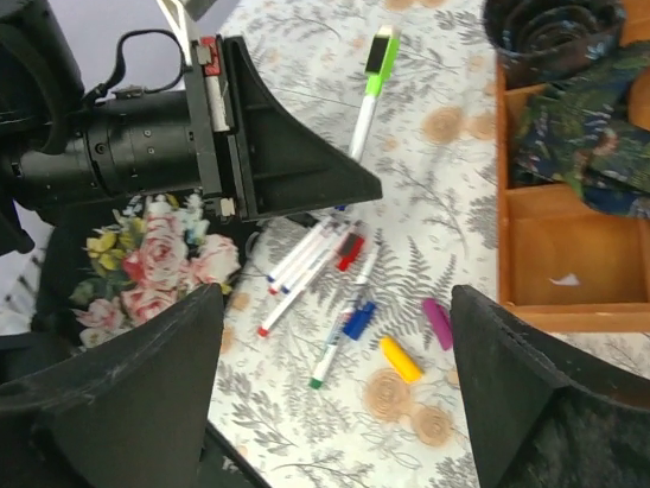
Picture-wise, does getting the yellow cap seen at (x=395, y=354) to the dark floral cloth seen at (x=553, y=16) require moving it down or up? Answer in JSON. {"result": "up"}
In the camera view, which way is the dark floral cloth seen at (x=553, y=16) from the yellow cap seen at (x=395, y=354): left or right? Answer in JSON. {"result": "right"}
